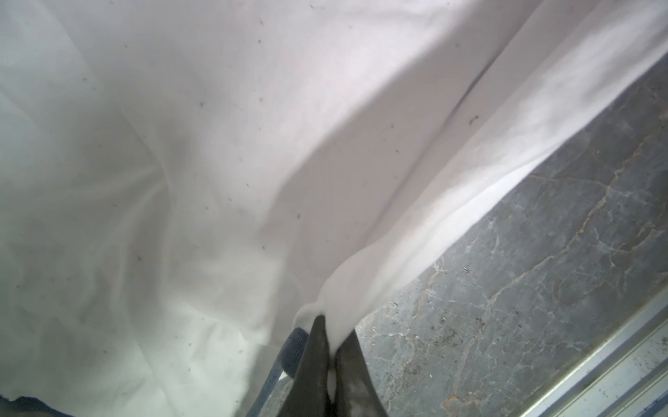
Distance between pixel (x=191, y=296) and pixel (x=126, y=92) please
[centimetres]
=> 14.4 centimetres
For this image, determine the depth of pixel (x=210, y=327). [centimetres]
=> 17.7 centimetres
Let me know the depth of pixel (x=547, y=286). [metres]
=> 0.168 metres
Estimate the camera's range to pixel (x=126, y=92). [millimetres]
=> 163 millimetres
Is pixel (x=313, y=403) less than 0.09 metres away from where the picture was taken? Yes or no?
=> yes
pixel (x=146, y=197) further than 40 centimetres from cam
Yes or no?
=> no
